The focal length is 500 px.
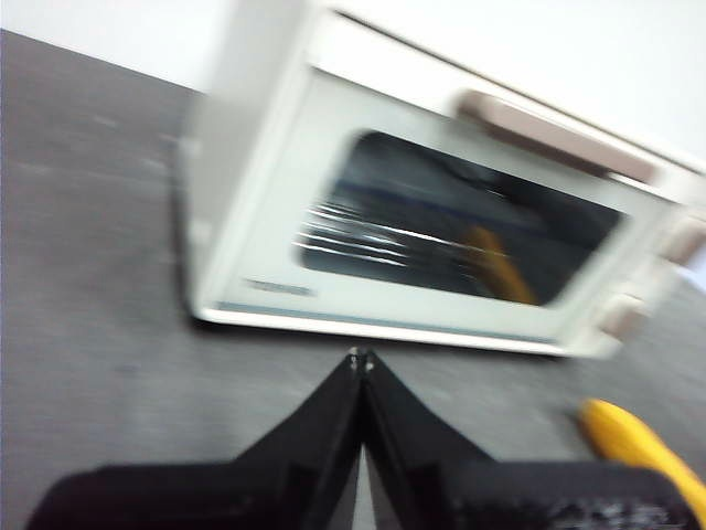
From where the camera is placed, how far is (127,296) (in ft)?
0.996

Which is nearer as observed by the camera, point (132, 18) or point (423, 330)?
point (423, 330)

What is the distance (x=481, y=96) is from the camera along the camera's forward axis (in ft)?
0.784

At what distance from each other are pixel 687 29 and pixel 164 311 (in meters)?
0.953

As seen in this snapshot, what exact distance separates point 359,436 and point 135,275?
0.255 m

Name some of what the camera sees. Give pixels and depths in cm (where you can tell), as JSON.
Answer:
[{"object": "oven", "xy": [442, 222]}, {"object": "corn", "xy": [640, 443], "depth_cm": 35.0}]

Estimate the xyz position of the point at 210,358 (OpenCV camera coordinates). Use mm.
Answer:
(-88, 54, 291)

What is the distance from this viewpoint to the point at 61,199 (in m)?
0.353

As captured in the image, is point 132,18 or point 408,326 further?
point 132,18

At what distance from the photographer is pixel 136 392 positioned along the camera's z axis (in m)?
0.252

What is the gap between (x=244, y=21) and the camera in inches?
11.22

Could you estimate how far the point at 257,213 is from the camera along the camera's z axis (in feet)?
0.823

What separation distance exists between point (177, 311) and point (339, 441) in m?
0.249

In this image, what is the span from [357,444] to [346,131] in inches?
6.42

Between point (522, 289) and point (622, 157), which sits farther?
point (522, 289)

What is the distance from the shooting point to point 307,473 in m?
0.067

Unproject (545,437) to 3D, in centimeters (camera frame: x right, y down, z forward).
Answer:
(13.4, 12.5, 36.7)

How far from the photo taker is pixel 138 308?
11.77 inches
